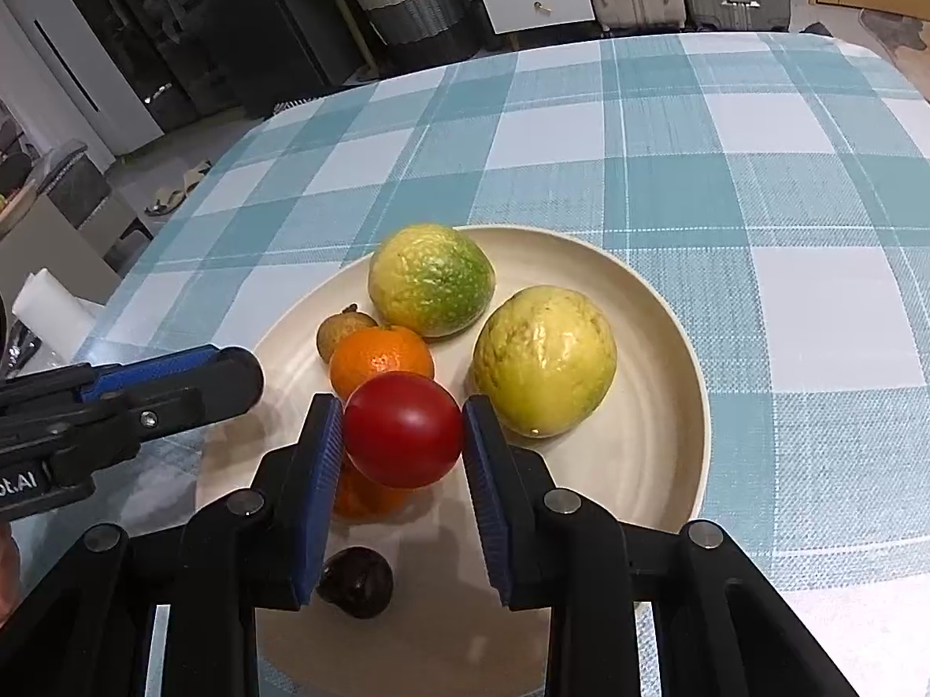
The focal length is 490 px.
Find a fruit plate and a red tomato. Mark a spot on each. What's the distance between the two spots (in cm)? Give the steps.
Fruit plate: pixel (445, 646), depth ≈ 12.6 cm
Red tomato: pixel (401, 423), depth ≈ 11.1 cm
Gap in the image plane ≈ 8.5 cm
Depth gap = 12.6 - 11.1 = 1.5 cm
Total distance = √(gap in the image plane² + depth gap²) = √(8.5² + 1.5²) = 8.6 cm
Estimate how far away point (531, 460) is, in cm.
9.1
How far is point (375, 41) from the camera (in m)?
1.769
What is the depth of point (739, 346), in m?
0.157
